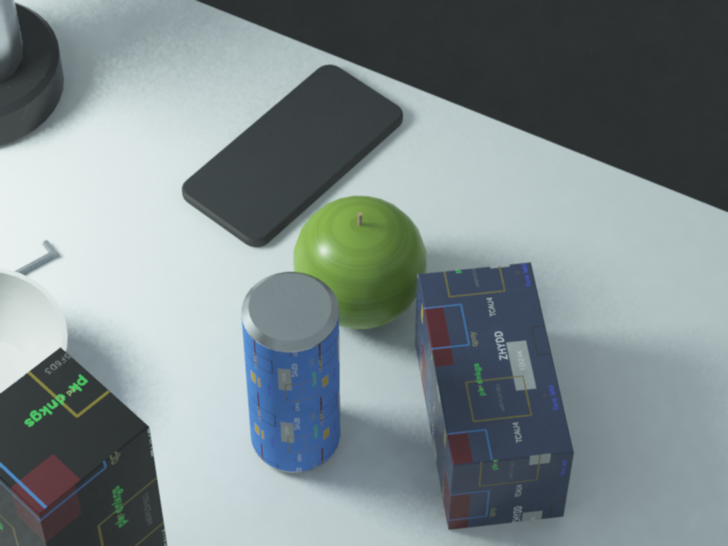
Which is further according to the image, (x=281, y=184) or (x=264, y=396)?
(x=281, y=184)

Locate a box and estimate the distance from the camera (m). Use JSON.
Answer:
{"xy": [492, 396], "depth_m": 1.152}

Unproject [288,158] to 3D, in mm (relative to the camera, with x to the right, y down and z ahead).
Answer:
(-49, -75, 1337)

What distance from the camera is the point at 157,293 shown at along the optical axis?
128.3 cm

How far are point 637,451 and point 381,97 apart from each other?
12.11 inches

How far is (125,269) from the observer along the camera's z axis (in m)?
1.293

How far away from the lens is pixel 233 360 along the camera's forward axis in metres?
1.253

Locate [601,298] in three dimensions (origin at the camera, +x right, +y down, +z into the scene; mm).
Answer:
(148, 16, 1282)

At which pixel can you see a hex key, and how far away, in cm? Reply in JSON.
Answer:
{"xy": [40, 259], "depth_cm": 129.2}

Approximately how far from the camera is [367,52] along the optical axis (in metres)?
2.465

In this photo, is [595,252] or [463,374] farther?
[595,252]

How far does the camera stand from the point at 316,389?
1.137 m

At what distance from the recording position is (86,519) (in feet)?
3.331

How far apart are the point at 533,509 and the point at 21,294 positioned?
1.095ft

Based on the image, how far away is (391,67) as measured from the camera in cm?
245.1

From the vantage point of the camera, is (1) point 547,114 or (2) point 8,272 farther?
(1) point 547,114

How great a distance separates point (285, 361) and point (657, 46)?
145.6cm

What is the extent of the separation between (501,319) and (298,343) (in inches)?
5.58

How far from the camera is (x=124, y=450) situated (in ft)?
3.286
